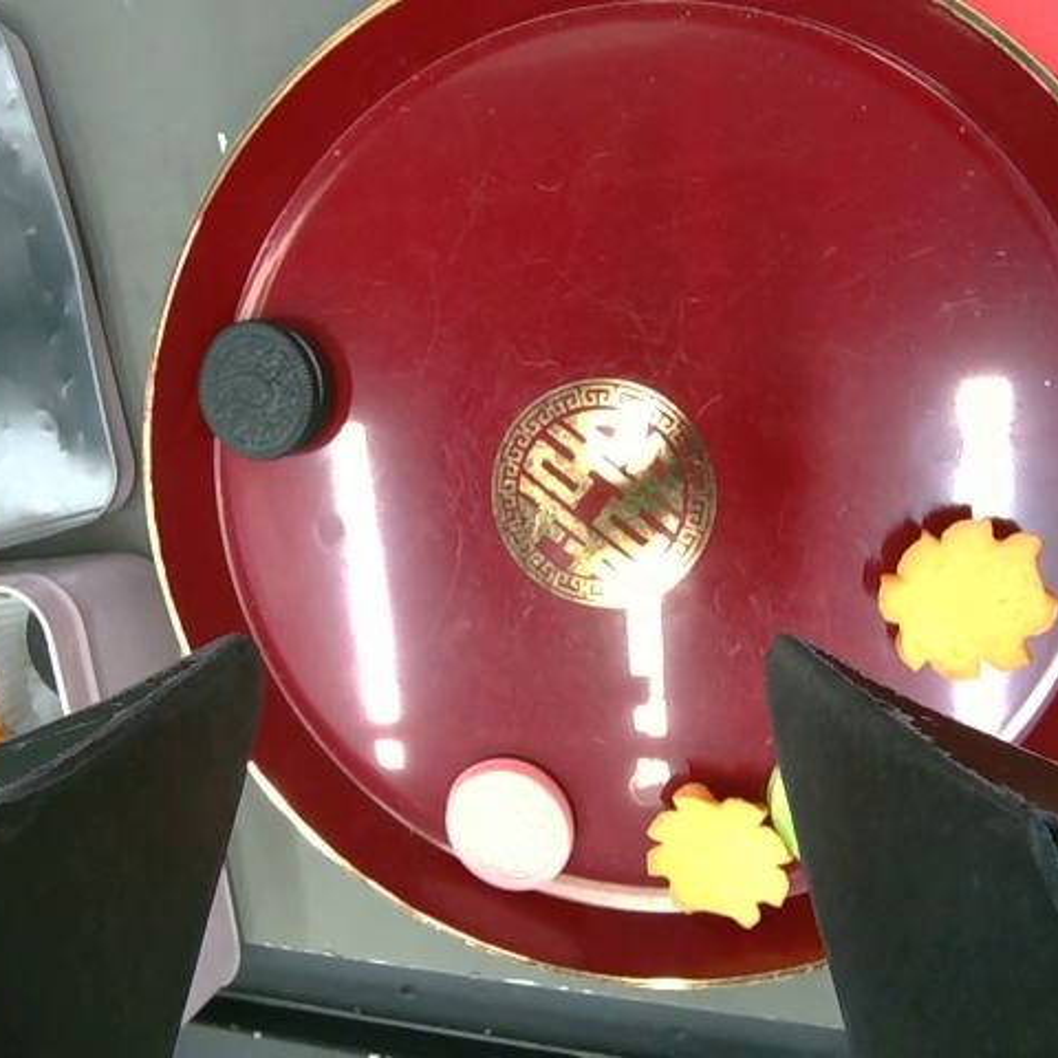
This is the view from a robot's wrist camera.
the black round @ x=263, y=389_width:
4.6 cm
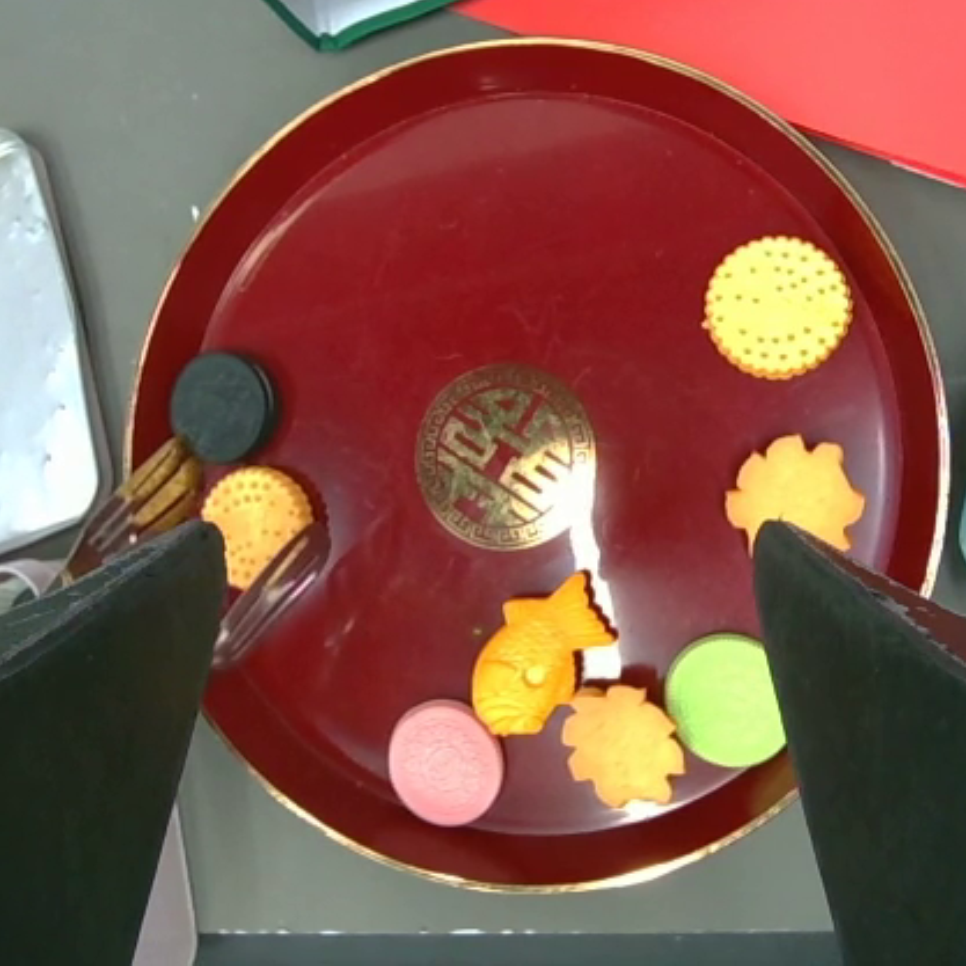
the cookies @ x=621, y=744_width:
3.9 cm
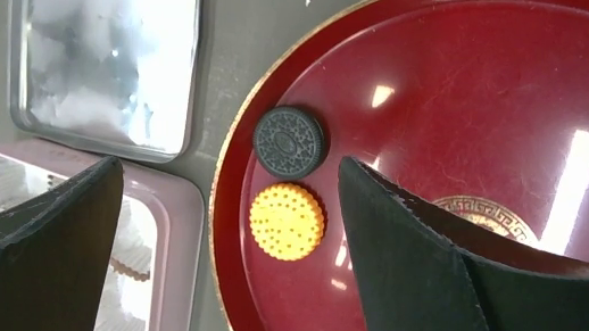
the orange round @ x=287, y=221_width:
4.8 cm
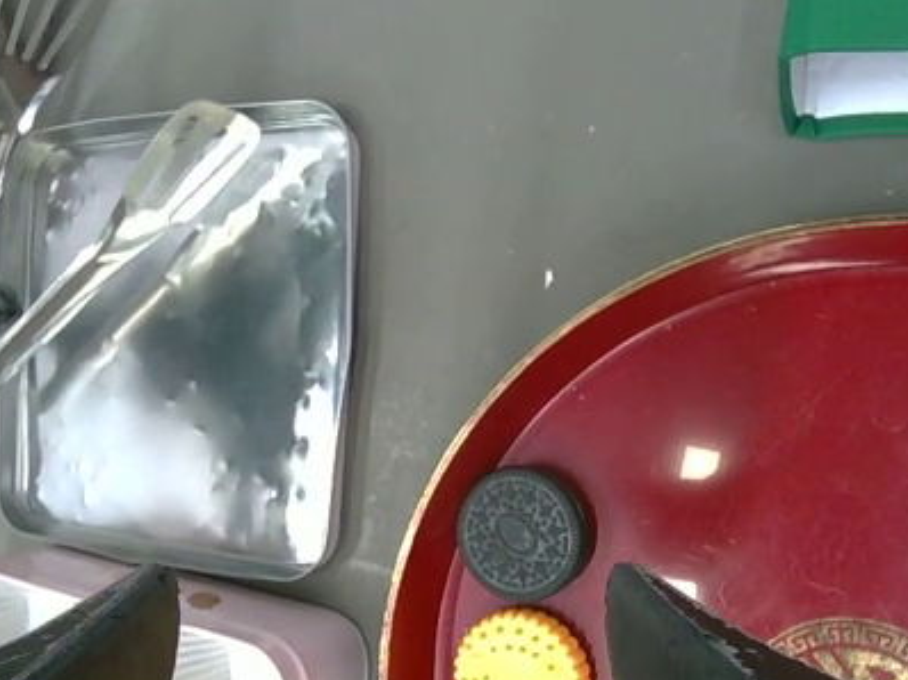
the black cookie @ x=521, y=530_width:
4.4 cm
